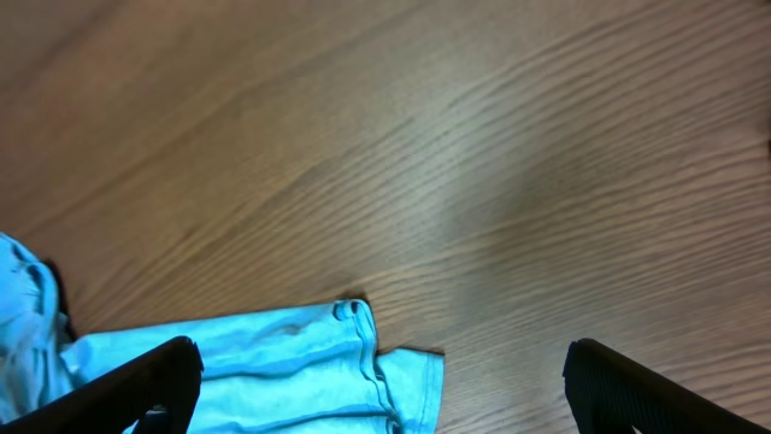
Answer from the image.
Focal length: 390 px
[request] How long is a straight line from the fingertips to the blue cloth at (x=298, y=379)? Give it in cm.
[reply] About 34 cm from the blue cloth at (x=298, y=379).
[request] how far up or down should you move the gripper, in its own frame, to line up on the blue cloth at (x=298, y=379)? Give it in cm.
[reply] Move the gripper 25 cm down.
